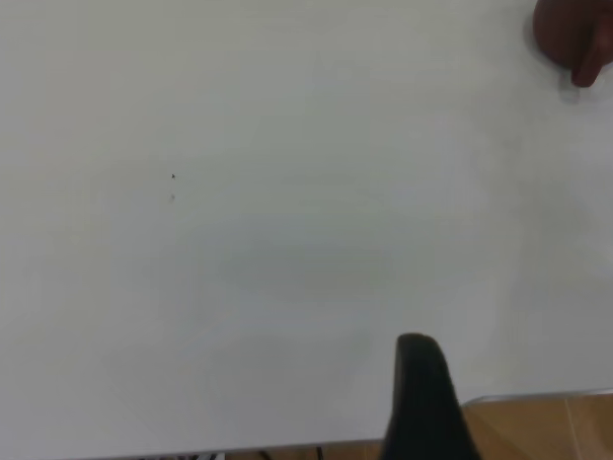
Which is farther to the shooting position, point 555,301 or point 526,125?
point 526,125

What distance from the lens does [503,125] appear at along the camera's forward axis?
56.8 cm

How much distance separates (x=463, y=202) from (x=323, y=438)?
0.755ft

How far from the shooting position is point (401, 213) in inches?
21.08

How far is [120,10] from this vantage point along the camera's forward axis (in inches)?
25.70

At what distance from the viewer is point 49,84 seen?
0.62 meters

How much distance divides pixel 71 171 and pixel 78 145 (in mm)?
28

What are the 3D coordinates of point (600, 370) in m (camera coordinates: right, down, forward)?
(0.222, 0.106, 0.470)

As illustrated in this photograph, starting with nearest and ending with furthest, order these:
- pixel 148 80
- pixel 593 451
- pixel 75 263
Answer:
1. pixel 75 263
2. pixel 148 80
3. pixel 593 451

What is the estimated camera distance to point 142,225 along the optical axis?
1.786ft

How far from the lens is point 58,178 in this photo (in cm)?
57.0

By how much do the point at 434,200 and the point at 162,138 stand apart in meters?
0.26

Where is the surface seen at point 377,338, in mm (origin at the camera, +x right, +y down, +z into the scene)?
(56, 86, 487)

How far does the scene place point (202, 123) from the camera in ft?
1.93

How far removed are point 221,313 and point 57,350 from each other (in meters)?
0.13

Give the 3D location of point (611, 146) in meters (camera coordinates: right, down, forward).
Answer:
(0.269, -0.074, 0.552)

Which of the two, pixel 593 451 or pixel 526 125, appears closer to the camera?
pixel 526 125

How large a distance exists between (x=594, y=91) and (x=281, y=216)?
1.025 feet

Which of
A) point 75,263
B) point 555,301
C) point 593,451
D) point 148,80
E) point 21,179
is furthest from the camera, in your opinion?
point 593,451

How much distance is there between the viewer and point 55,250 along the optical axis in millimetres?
538

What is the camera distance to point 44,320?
0.51 m

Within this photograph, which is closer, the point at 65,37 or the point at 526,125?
the point at 526,125

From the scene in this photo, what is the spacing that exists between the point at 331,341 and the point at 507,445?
1.04m
